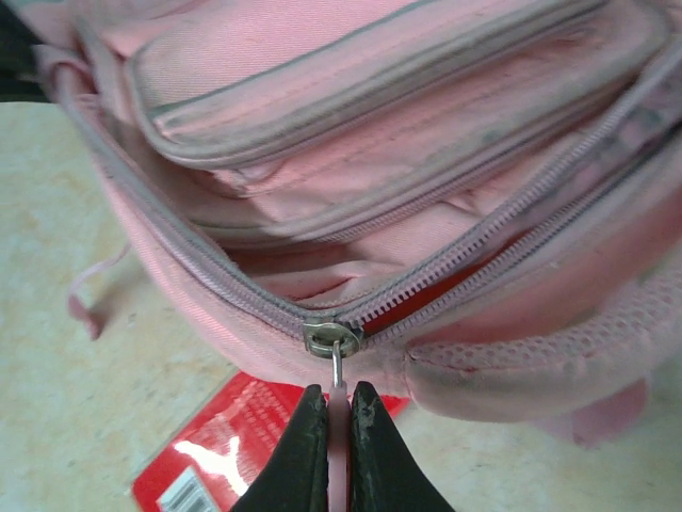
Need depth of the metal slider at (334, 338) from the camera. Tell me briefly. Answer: 11.9 cm or so.
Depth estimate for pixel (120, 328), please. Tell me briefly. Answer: Depth: 28.1 cm.
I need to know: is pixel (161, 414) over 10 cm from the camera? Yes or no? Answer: Yes.
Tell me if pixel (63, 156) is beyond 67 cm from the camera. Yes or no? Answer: No.
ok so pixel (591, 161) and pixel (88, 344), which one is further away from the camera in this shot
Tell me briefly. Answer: Pixel (88, 344) is further.
